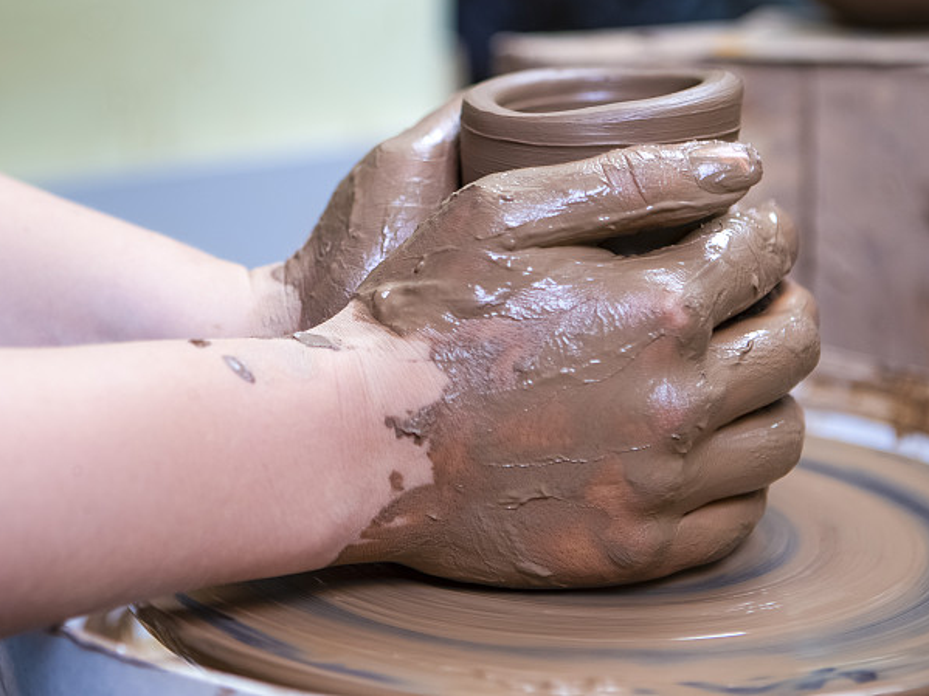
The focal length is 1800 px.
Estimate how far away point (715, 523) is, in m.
0.450
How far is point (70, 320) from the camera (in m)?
0.533
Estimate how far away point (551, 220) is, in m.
0.435
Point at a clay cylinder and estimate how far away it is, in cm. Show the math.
Position in the image: (591, 115)
Edges: (461, 134), (740, 96)
Size in the image = sqrt((740 - 461)**2 + (134 - 96)**2) = 282 px
Physical size ~ 7.3 cm
Depth = focal length * physical size / size in the image = 1800 * 7.3 / 282 = 46.6 cm
